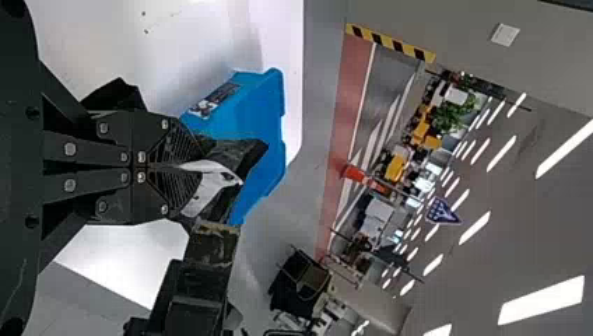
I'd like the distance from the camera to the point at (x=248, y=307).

Roughly 418.1 cm from the viewpoint.

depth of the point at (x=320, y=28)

Roughly 231.4 cm from the viewpoint.

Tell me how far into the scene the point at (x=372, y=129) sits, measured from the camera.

553.7 cm from the camera.

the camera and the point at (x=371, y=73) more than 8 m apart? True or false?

false

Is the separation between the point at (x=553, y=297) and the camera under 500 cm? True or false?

true

